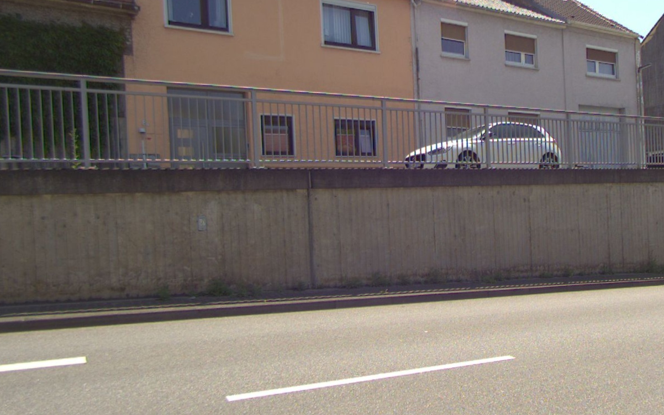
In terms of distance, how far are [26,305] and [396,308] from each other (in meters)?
5.07

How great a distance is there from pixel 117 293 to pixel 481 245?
22.0ft

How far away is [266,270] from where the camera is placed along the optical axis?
935 centimetres

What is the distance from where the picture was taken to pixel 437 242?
34.8 ft

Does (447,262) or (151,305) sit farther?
(447,262)

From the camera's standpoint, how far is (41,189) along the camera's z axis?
808 cm

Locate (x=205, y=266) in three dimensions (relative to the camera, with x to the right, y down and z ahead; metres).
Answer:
(-1.96, 0.90, 9.00)

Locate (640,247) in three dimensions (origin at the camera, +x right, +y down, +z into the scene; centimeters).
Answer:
(784, 99, 1287)

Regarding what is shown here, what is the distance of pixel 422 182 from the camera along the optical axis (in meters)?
10.4

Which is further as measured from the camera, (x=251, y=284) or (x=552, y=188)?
(x=552, y=188)

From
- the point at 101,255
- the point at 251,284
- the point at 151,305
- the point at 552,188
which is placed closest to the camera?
the point at 151,305

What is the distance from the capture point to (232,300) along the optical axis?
27.1 ft

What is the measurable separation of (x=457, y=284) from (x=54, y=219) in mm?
6478

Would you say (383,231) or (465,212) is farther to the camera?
(465,212)

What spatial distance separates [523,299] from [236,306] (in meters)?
4.73

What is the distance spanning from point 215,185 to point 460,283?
15.4 feet

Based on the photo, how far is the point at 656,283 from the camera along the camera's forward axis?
11.0m

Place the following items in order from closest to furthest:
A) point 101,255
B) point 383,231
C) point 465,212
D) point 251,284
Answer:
point 101,255, point 251,284, point 383,231, point 465,212

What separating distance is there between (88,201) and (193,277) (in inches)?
71.2

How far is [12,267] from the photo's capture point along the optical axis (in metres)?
8.08

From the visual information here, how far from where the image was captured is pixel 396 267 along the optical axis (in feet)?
33.7

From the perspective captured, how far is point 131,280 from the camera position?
8.57 metres

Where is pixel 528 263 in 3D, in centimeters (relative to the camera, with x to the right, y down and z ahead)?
(436, 120, 1155)
